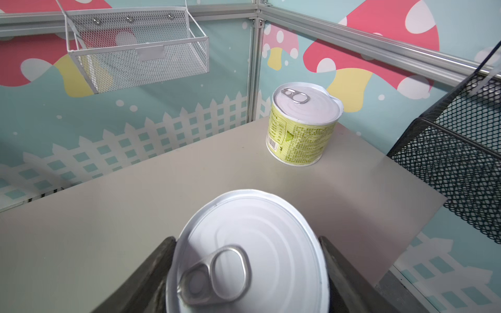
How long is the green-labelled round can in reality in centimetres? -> 10
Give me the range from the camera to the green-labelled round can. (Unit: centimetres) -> 18
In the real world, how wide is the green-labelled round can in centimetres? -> 7
